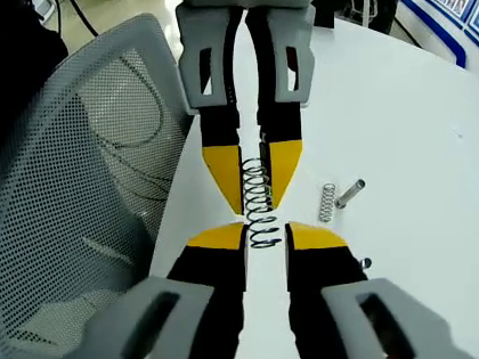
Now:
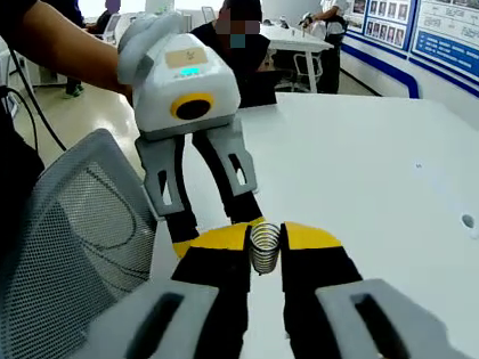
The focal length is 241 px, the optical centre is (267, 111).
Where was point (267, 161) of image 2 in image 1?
[316, 82]
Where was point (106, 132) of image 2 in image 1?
[151, 17]
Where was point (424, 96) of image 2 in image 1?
[472, 71]
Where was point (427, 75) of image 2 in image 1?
[477, 53]
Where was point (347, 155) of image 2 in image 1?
[395, 100]
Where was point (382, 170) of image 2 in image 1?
[425, 127]
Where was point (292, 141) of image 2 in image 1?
[344, 70]
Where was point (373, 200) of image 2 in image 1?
[412, 154]
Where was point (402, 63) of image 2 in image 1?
[456, 31]
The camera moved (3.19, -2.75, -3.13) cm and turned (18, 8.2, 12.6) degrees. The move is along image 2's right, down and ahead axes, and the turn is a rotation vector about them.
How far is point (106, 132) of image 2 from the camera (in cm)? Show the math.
Match in image 1: (151, 17)
Lens distortion: too large to triangulate
Depth by eye: about 29.5 cm
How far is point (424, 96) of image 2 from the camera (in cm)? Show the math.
Match in image 1: (472, 71)
Lens distortion: too large to triangulate
Depth by eye: about 240.0 cm
